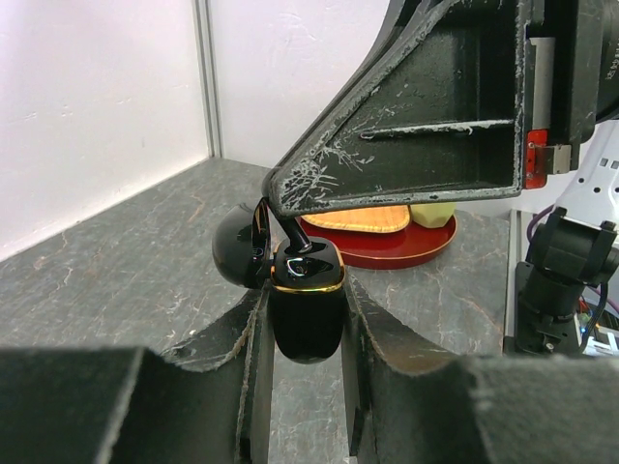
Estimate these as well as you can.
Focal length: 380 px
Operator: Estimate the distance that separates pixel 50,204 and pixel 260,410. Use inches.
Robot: approximately 28.2 in
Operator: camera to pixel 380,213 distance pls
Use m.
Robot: approximately 0.702 m
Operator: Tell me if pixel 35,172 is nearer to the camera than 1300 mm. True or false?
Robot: true
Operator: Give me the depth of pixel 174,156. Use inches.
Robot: approximately 35.0 in
